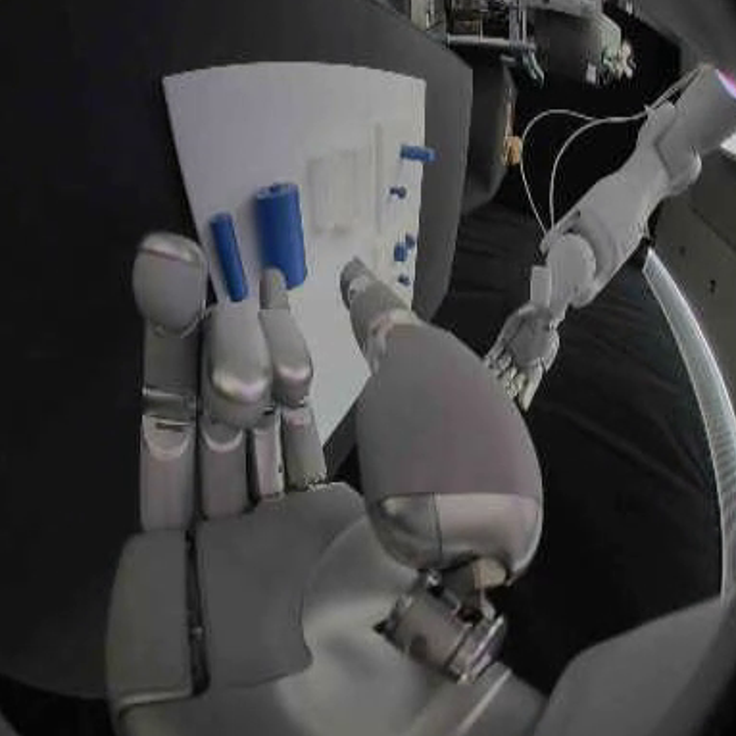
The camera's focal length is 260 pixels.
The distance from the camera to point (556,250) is 34.5cm.
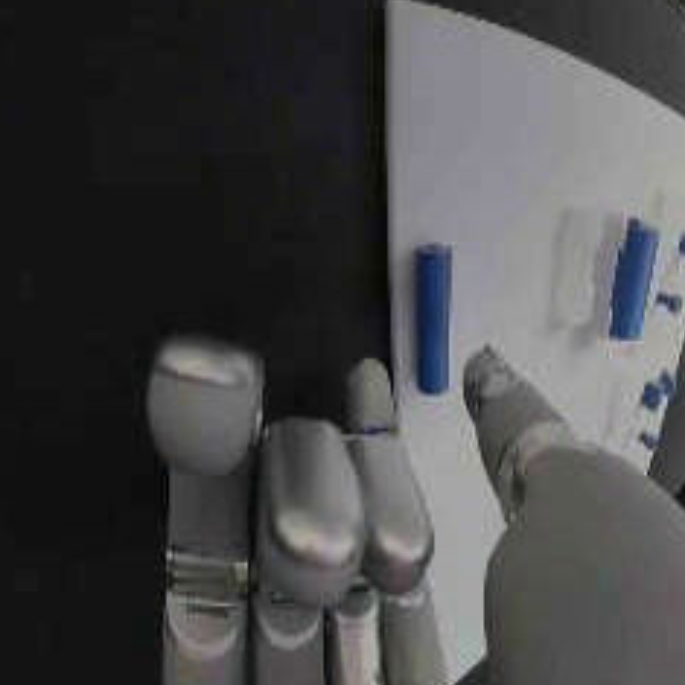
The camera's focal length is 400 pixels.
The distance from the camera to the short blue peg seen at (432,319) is 15.4cm.
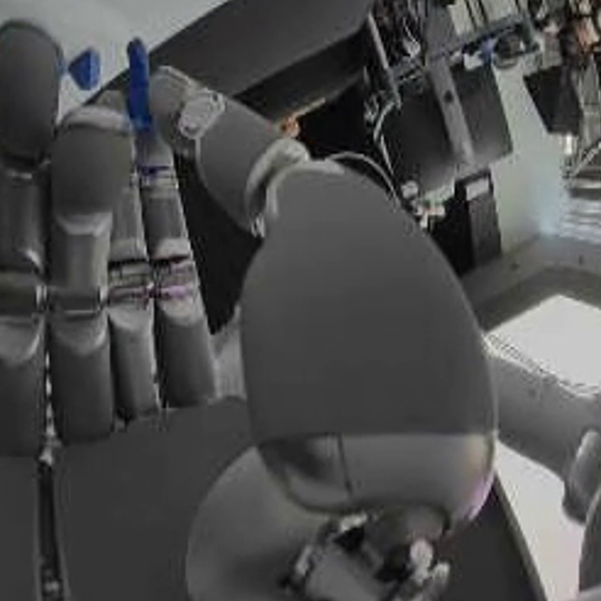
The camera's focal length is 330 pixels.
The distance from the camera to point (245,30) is 30.4cm.
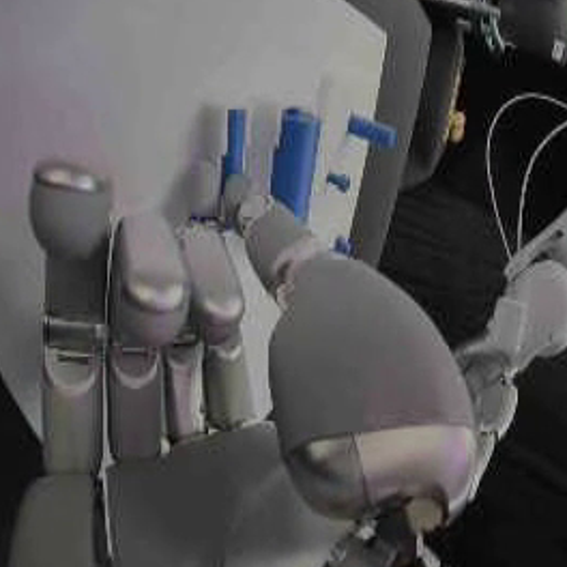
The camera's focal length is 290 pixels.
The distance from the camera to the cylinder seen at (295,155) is 15.2cm.
